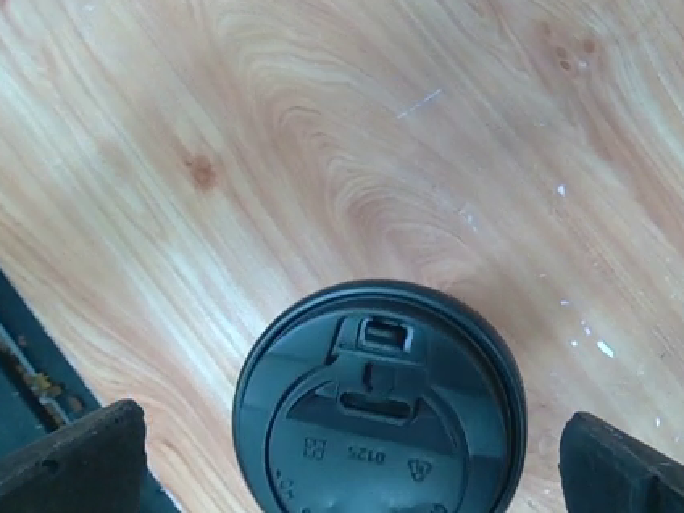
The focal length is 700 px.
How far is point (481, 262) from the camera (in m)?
0.302
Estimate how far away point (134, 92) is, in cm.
32.4
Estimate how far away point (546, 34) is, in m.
0.286
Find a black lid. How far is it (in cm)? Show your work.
Location: (378, 399)
Edges: (234, 427), (525, 427)
Size in pixels = 525 - 234 = 291 px
Real size ≈ 8.3 cm
Distance from the camera = focal length × real size / size in pixels = 700 × 8.3 / 291 = 20.0 cm
